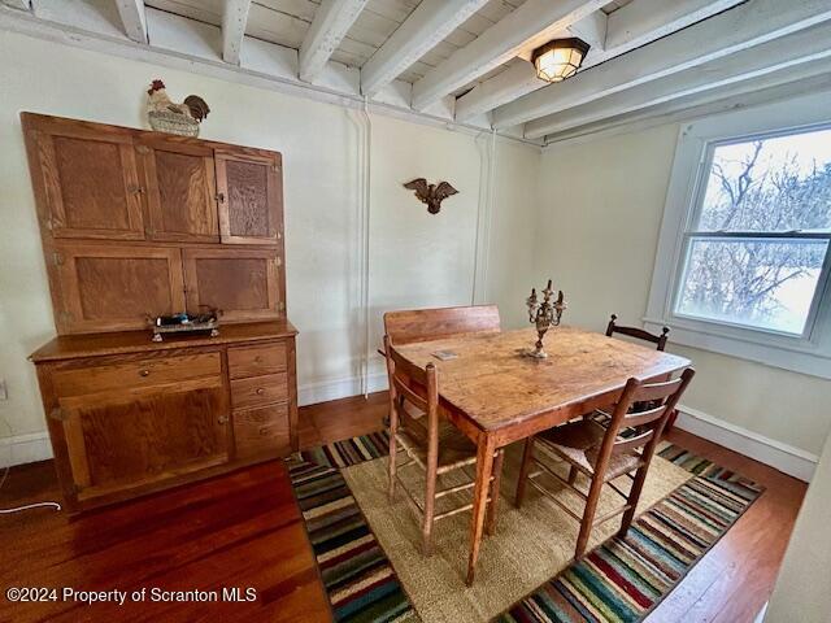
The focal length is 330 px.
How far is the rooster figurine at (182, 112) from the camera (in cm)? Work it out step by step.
Endpoints: (146, 91), (207, 117)
Actual span ~ 34.9 cm
Span in the image = sqrt((207 - 146)**2 + (117 - 91)**2) = 66 px
Distance = focal length * actual span / span in the image = 330 * 34.9 / 66 = 174.5 cm
